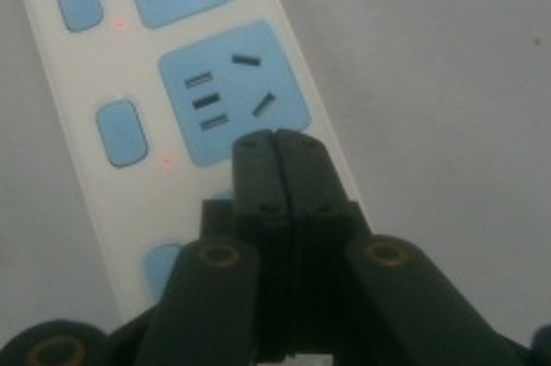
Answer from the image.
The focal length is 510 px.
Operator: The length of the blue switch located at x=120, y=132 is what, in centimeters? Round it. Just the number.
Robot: 2
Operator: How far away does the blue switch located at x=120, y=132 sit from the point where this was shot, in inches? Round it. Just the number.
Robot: 5
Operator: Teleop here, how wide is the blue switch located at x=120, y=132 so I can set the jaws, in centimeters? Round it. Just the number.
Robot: 1
